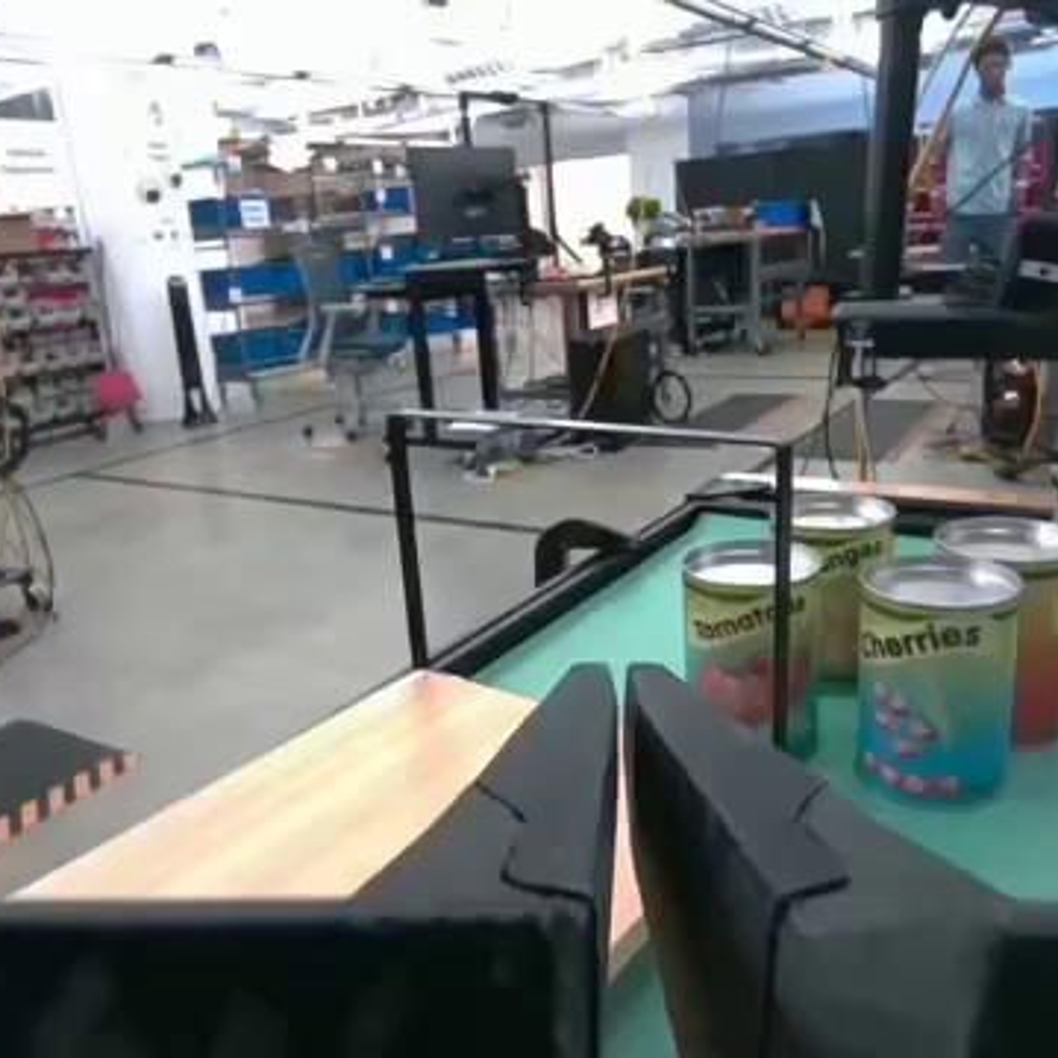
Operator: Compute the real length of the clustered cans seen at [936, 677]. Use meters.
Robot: 0.111 m or so.
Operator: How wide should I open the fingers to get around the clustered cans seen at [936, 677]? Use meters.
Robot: About 0.065 m.
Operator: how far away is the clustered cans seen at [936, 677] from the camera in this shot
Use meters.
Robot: Around 0.395 m.
